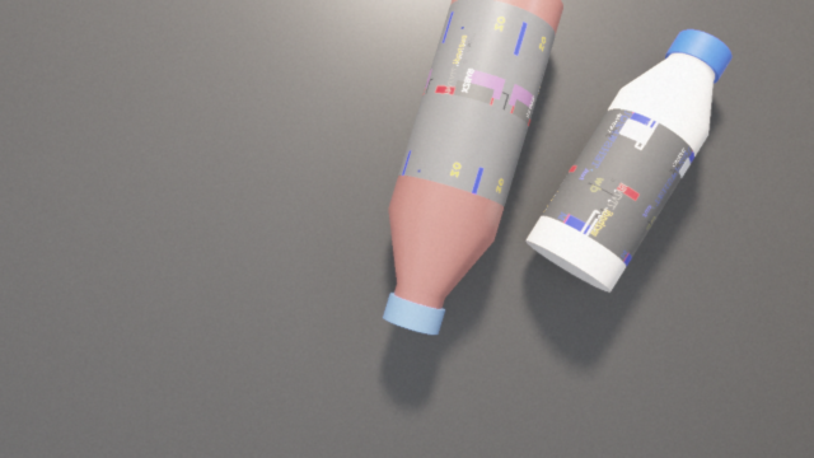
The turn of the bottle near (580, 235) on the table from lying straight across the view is 58°.
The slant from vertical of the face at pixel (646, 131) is 73°.
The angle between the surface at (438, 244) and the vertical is 66°.
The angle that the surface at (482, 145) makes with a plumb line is 75°.
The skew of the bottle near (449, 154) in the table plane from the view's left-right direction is 73°.
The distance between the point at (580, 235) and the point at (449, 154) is 7.6 centimeters.
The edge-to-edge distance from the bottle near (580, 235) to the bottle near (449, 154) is 1.7 centimeters.
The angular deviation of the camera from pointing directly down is 1°.
